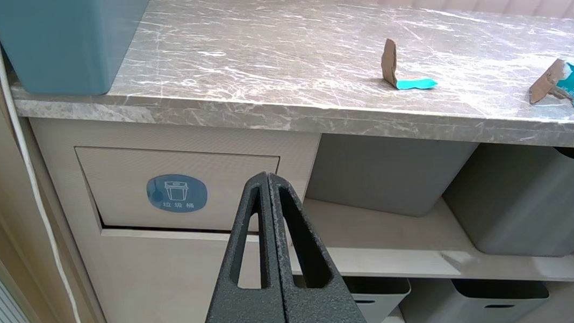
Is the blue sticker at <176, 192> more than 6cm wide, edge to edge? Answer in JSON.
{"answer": true}
